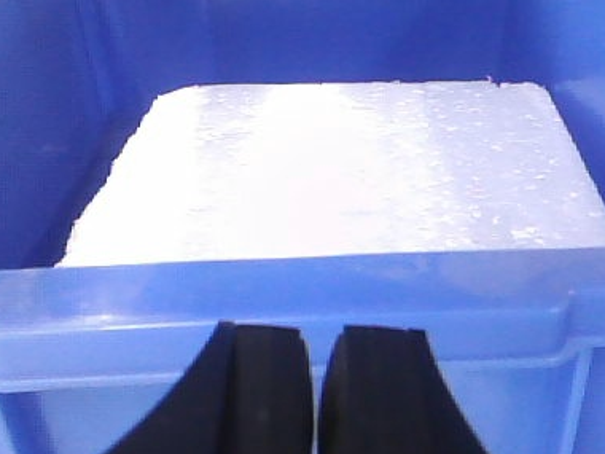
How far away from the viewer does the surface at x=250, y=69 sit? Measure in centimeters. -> 61.8
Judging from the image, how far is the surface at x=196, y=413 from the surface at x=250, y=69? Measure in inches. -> 21.5
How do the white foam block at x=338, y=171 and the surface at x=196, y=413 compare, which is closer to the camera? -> surface at x=196, y=413
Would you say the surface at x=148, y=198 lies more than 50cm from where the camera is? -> No
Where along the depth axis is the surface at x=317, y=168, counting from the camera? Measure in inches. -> 15.9
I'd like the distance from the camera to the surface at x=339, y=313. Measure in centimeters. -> 15.7
